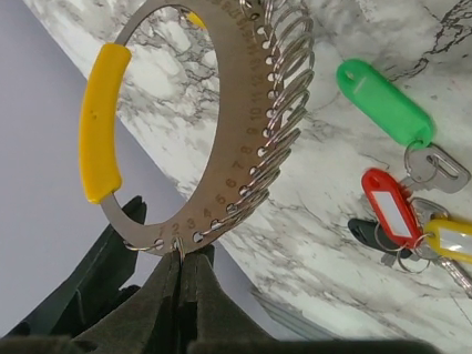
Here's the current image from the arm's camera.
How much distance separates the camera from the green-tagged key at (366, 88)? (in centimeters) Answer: 18 cm.
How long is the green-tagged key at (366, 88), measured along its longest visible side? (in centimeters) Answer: 5 cm.
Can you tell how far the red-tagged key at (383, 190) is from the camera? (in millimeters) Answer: 219 mm.
